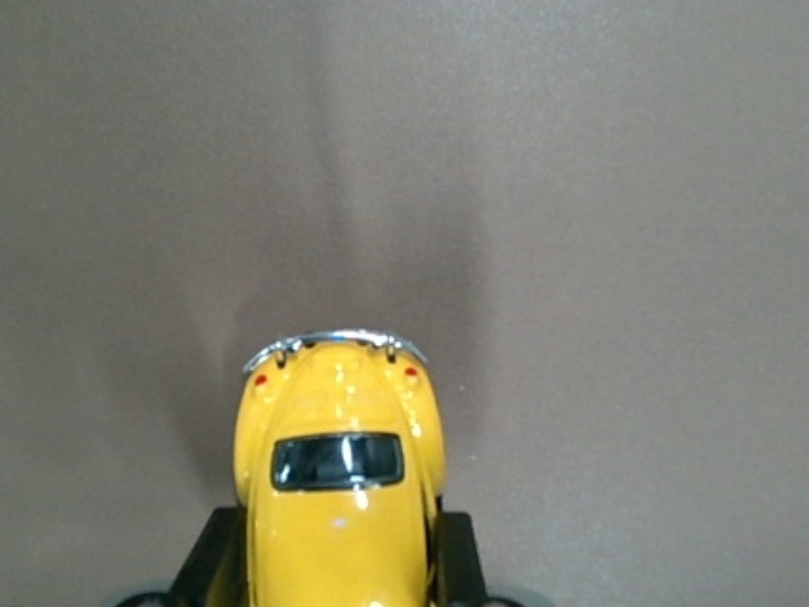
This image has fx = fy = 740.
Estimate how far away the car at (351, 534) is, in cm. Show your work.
Actual span ≈ 3.6 cm
Endpoints: (247, 534), (432, 534)
Span in pixels = 432 - 247 = 185 px
Distance = focal length · actual span / span in pixels = 740 · 3.6 / 185 = 14.4 cm
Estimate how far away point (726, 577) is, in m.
0.181
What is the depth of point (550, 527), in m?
0.178
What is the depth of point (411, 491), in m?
0.145
